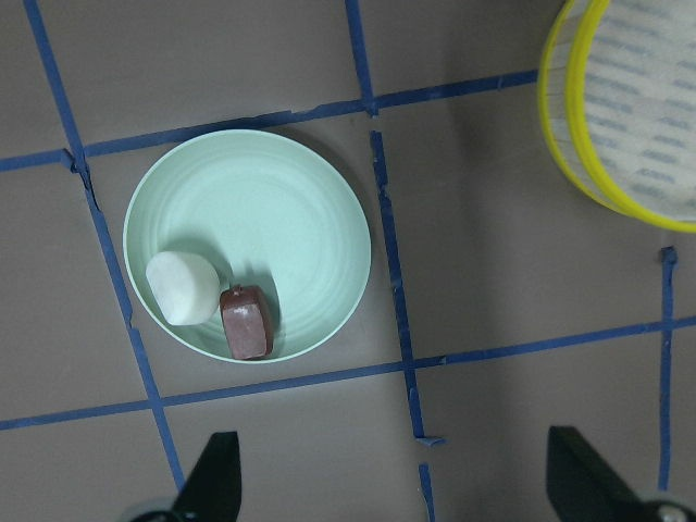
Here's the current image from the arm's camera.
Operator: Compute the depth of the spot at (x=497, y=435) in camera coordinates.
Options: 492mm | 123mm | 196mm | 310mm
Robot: 492mm
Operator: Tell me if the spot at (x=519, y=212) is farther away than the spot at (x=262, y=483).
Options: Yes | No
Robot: No
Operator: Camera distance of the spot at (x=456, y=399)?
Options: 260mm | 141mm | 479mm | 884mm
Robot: 479mm
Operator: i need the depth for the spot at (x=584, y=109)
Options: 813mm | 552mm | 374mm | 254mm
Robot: 374mm
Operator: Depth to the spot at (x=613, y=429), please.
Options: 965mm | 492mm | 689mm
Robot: 492mm
